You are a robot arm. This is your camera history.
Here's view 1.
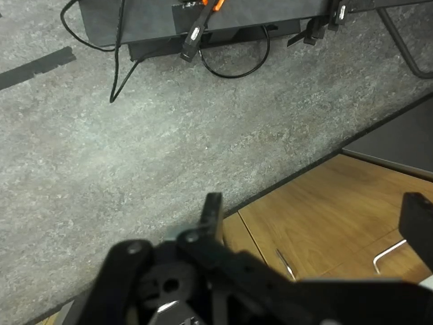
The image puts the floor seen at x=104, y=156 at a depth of 1.30 meters.
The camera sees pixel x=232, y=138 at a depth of 1.32 meters.
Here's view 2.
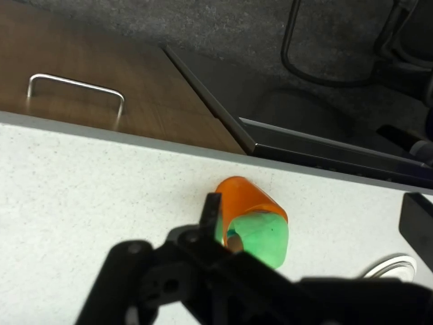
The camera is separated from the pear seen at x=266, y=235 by 0.33 meters.
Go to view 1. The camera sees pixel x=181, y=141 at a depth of 1.31 meters.
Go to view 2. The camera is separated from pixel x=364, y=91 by 1.53 meters.
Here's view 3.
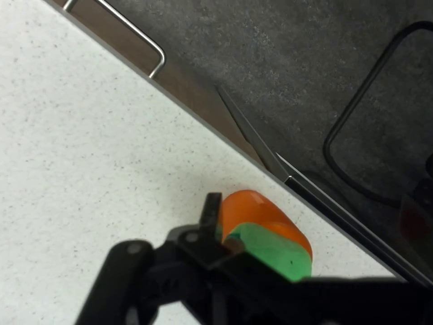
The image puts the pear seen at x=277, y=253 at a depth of 0.21 meters.
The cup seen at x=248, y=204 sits 0.27 meters from the camera.
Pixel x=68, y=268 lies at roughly 0.32 meters from the camera.
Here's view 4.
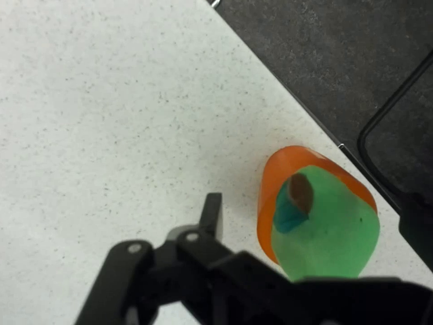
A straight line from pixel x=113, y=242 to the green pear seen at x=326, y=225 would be 0.22 meters long.
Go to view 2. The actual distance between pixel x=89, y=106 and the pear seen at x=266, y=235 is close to 0.28 meters.
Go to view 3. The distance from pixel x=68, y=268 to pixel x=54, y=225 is 0.05 meters.
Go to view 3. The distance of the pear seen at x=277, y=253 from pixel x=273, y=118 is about 1.04 meters.
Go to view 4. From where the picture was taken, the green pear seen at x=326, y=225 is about 0.16 meters away.
